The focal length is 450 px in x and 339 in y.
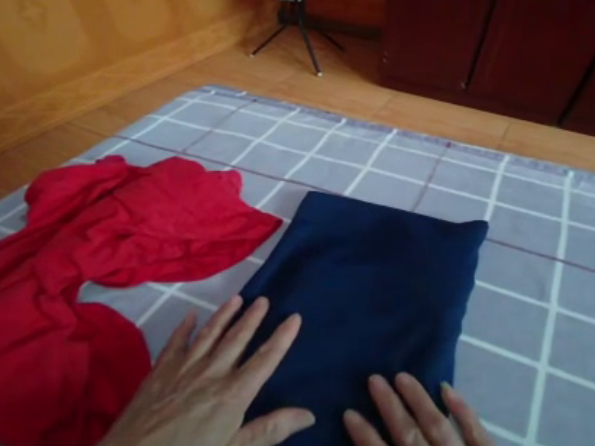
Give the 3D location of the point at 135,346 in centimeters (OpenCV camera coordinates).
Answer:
(-12.0, 11.6, 40.5)

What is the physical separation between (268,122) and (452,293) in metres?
0.362

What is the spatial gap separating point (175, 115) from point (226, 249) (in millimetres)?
288

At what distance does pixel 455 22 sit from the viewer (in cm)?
134.5

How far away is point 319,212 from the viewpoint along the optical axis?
1.562 feet

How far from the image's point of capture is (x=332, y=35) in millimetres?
2059

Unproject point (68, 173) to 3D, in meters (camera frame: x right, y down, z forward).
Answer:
(-0.229, -0.067, 0.479)

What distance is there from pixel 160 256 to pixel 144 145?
0.705ft

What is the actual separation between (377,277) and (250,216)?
15.0 cm

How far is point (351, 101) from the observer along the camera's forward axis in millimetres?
1762

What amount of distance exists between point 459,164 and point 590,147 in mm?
1314

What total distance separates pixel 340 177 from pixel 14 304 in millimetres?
318

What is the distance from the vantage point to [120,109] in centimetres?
178.7

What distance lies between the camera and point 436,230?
1.438ft

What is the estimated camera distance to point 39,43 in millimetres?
1422

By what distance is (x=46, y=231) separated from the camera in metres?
0.431

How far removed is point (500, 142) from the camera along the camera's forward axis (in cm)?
153.0

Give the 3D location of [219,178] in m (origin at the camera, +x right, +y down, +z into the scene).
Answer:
(-0.081, -0.061, 0.485)
